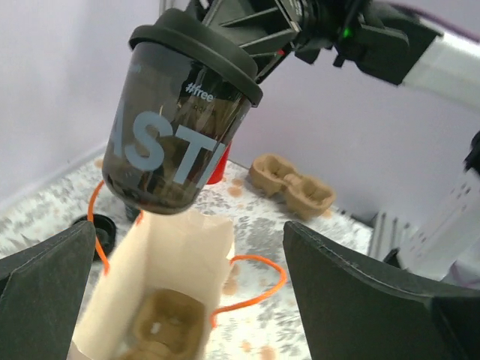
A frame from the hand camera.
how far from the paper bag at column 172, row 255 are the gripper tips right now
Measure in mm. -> 346
